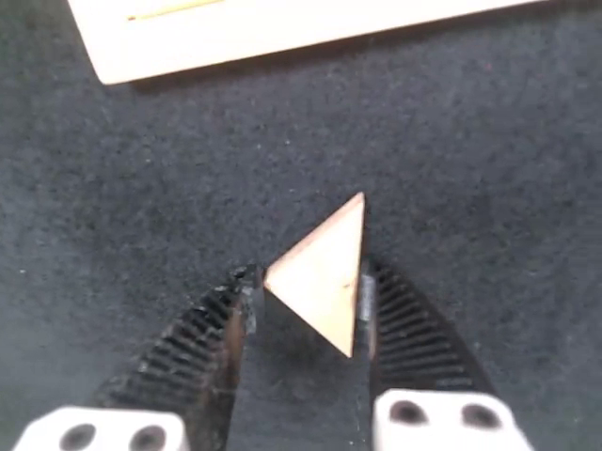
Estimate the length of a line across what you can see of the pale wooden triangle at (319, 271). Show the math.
Real span ~ 2.4 cm
Edge pixels: (268, 267), (357, 275)
Apparent span = sqrt((357 - 268)**2 + (275 - 267)**2) = 89 px
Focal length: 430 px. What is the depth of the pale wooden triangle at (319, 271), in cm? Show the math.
Distance from the camera = focal length * real span / apparent span = 430 * 2.4 / 89 = 11.6 cm
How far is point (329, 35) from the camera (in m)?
0.08
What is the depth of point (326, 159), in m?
0.10
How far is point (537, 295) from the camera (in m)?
0.12
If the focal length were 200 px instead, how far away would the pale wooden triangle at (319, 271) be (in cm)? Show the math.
Distance from the camera = focal length * real span / apparent span = 200 * 2.4 / 89 = 5.4 cm
